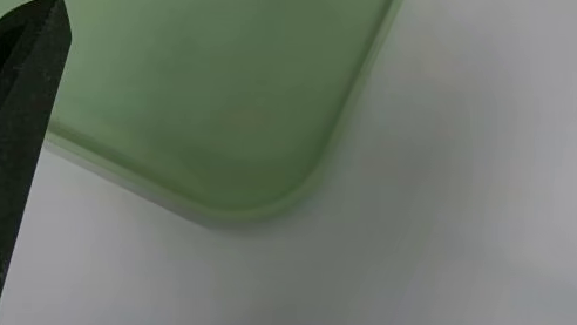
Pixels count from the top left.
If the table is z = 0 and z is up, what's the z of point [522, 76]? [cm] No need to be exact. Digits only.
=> 0
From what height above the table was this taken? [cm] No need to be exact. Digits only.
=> 26
